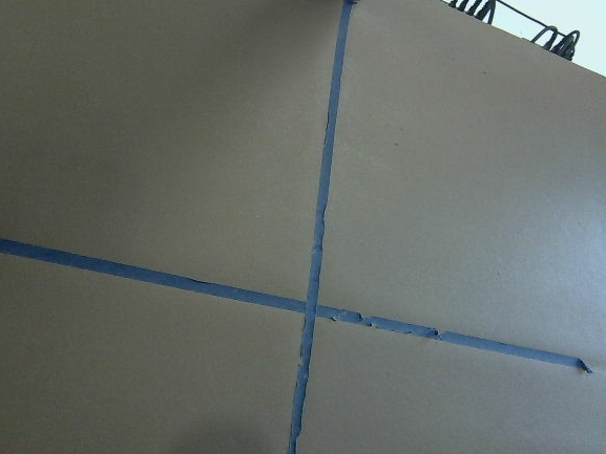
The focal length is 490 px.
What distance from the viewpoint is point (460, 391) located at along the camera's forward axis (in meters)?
0.443

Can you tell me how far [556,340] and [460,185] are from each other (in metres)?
0.188

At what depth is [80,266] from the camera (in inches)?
14.18

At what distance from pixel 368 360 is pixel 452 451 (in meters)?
0.110

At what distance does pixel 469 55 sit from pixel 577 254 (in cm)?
26.3

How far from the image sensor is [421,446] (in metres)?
0.414

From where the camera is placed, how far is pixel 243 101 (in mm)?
452

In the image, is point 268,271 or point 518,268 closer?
point 268,271

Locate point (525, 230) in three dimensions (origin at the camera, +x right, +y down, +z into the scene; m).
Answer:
(0.243, 0.003, 0.531)

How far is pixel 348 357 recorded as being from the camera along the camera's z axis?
16.28 inches

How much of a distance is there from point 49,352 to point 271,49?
0.330 m

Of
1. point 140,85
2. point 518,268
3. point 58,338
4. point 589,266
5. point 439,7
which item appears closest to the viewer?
point 58,338

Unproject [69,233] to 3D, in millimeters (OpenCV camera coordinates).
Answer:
(-173, 5, 365)

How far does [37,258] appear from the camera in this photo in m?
0.352

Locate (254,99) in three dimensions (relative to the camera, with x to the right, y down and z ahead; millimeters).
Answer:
(-45, -119, 457)

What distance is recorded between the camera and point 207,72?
0.447 metres

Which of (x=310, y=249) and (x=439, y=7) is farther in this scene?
(x=439, y=7)

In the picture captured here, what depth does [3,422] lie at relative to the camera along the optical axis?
1.035 feet

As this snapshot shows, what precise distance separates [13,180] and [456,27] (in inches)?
19.75

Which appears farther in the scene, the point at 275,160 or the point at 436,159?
the point at 436,159

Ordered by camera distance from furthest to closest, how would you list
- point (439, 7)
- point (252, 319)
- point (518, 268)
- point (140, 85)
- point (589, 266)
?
point (439, 7), point (589, 266), point (518, 268), point (140, 85), point (252, 319)

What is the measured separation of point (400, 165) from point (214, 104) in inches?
7.57

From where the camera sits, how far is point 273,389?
38.4 cm
